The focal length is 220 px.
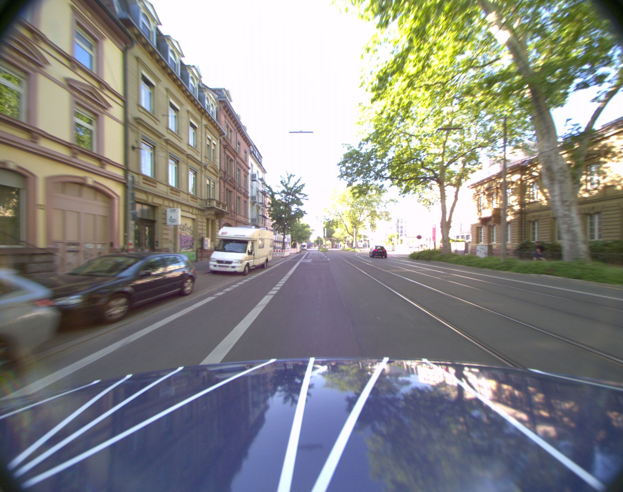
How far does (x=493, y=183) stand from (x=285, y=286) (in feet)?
106

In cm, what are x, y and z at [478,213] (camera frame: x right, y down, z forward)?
(2328, -484, 3079)

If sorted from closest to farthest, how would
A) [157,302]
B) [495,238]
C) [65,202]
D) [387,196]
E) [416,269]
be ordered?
[157,302] < [65,202] < [416,269] < [495,238] < [387,196]

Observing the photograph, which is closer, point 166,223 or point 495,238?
point 166,223

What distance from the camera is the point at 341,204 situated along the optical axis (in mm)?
60975

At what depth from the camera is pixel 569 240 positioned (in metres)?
10.1

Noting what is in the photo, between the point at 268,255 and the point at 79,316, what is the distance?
41.4ft

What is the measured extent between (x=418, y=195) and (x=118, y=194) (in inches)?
1263

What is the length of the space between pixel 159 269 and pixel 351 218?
191 ft

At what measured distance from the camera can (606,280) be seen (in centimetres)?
837

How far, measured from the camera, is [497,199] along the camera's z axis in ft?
89.2

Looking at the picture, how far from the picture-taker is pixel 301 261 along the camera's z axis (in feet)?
73.3

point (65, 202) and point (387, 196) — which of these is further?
point (387, 196)

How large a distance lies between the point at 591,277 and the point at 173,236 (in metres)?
22.3

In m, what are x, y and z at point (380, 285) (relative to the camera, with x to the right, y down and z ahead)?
(2.70, 1.45, 8.70)

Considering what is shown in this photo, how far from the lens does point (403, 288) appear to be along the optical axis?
7.87m

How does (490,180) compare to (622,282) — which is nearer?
(622,282)

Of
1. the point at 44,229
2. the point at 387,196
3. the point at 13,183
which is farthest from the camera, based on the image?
the point at 387,196

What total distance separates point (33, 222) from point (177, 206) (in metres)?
8.07

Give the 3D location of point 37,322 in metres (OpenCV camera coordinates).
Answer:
(-3.77, 1.02, 3.00)

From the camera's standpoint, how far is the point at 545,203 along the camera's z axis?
22043 mm

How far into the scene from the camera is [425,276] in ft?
36.1

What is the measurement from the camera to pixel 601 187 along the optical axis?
17.5 metres
